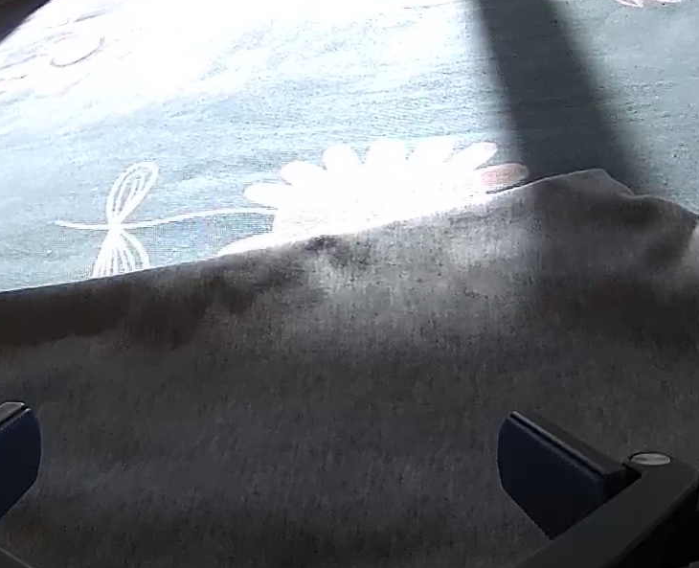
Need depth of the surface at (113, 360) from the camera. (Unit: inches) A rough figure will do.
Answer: around 11 inches
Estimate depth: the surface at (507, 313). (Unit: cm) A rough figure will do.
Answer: around 25 centimetres
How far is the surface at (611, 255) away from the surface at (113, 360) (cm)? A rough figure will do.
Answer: around 20 centimetres
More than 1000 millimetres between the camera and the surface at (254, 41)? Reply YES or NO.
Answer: NO
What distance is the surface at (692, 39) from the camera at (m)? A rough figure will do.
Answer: around 0.38 metres
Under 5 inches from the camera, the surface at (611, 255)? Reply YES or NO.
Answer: NO
